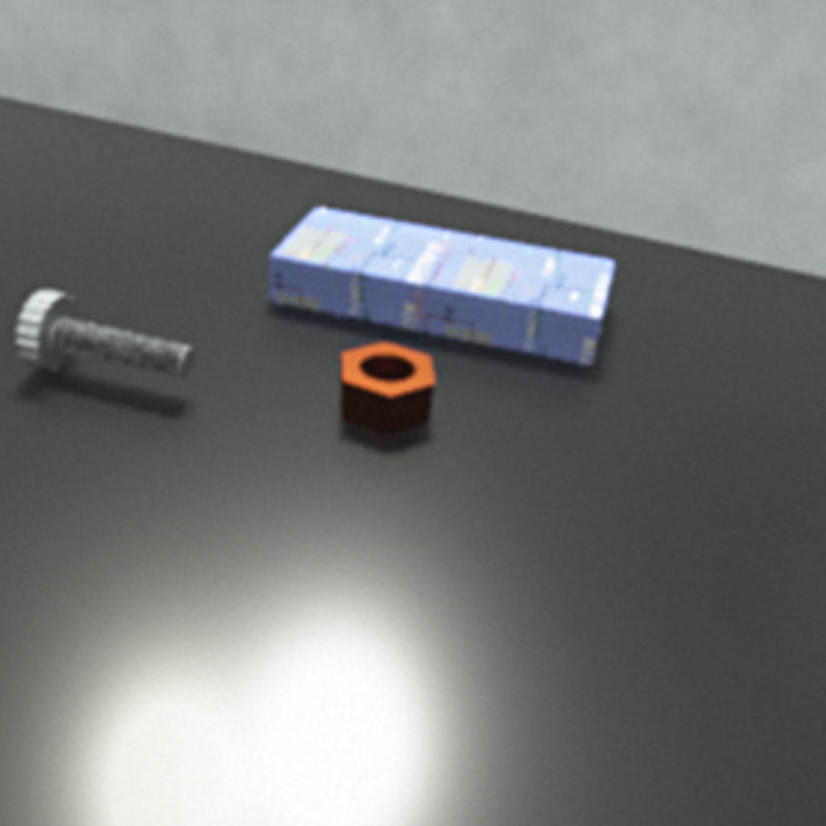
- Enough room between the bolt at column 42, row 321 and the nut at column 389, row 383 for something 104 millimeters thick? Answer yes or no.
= no
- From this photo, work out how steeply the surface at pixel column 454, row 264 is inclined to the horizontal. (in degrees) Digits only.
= 0
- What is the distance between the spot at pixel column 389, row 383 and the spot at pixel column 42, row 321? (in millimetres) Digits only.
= 125
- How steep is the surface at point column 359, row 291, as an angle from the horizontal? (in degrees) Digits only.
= 90
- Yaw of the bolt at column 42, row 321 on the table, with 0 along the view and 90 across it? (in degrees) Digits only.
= 78
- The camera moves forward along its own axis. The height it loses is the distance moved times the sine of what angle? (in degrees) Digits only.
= 33
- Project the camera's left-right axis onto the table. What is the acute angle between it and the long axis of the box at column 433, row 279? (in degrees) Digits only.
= 15
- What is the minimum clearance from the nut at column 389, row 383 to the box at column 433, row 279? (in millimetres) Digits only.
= 44
